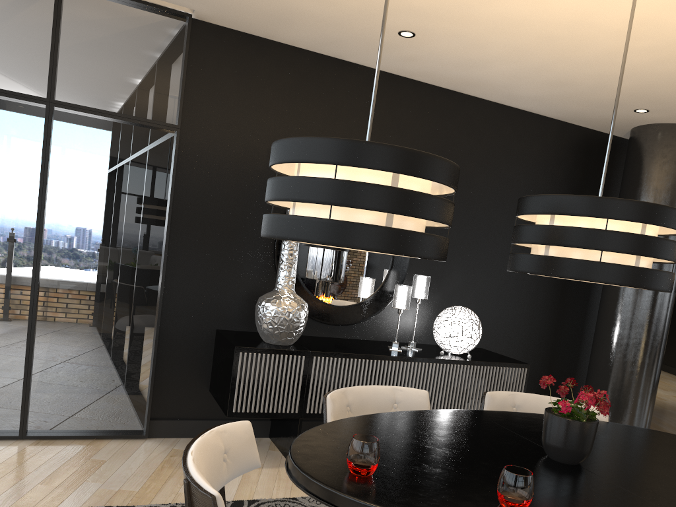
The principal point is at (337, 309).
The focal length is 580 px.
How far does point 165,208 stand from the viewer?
12.3 feet

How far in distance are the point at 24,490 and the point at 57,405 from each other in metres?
0.81

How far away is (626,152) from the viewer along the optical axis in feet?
16.1

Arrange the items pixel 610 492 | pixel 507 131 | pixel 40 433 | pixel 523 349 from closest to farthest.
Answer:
pixel 610 492
pixel 40 433
pixel 507 131
pixel 523 349

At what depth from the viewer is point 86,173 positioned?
3.55m

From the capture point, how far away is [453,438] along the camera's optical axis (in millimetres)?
2200

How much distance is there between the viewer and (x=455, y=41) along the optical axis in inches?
137

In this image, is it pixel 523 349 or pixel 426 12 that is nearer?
pixel 426 12

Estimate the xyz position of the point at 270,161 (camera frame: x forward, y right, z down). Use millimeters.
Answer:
(1588, -183, -403)

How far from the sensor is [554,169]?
4919 millimetres

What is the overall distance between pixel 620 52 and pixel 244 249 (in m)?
2.58

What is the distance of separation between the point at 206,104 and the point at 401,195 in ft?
9.05

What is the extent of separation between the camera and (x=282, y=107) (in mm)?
3963

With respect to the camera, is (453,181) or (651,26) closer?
(453,181)

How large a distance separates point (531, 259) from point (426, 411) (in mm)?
904

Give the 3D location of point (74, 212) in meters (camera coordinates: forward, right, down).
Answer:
(3.56, -1.61, -0.59)

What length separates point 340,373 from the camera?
3.75 meters

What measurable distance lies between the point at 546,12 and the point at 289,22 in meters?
1.49

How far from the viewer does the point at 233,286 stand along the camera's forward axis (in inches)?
158

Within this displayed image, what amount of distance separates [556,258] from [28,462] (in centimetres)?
301

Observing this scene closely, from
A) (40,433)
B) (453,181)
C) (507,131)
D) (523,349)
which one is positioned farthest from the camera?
(523,349)

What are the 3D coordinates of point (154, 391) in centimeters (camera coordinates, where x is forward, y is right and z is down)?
(391, -123, 55)

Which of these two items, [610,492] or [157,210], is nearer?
[610,492]
